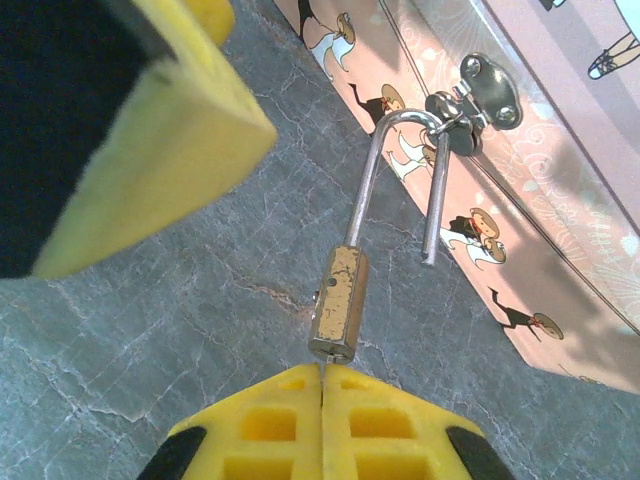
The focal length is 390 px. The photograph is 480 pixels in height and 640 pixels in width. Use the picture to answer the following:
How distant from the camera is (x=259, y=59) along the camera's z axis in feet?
0.560

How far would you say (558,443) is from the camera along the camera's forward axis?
0.590 feet

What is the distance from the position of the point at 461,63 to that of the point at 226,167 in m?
0.075

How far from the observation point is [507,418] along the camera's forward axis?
17.6cm

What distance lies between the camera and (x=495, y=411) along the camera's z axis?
17.5cm

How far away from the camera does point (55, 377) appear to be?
0.450 feet

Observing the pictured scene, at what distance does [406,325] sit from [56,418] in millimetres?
136

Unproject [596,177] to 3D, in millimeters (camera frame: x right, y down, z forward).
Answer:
(67, -15, 95)

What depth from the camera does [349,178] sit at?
173 mm

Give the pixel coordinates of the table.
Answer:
(150, 380)

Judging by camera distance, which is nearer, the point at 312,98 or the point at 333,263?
the point at 333,263

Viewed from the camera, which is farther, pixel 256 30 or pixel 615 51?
pixel 256 30

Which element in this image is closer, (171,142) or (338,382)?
(171,142)

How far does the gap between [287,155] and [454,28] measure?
0.086 metres

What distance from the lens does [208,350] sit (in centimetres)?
15.0

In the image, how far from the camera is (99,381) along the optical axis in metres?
0.140

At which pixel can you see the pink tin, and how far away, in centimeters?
[560,200], 10.6 centimeters

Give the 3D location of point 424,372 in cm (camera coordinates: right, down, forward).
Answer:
(4.4, 5.9, 16.9)

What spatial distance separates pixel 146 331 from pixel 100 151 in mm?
123

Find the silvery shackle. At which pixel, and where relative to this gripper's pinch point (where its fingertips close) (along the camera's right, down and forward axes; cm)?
[365, 190], offset (1.2, -4.9, 2.0)
